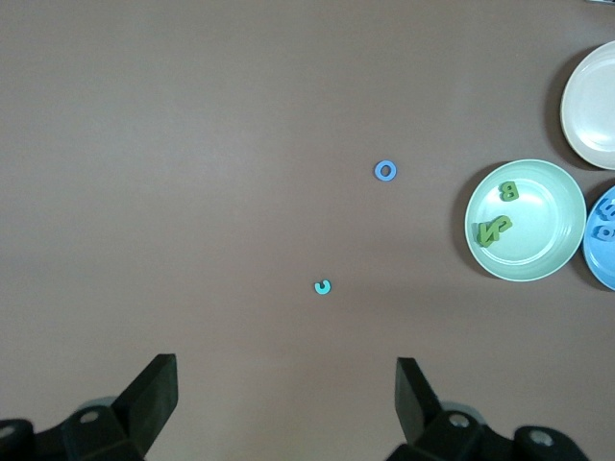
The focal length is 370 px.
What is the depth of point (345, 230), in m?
0.62
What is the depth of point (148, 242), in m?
0.61
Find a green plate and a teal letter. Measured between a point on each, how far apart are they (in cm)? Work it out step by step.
Green plate: pixel (539, 252), depth ≈ 62.4 cm
Teal letter: pixel (323, 287), depth ≈ 62.7 cm
Offset across the image ≈ 37.0 cm
Depth offset = 62.7 - 62.4 = 0.3 cm
Total distance = √(offset across the image² + depth offset²) = √(37.0² + 0.3²) = 37.0 cm
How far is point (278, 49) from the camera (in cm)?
58.2
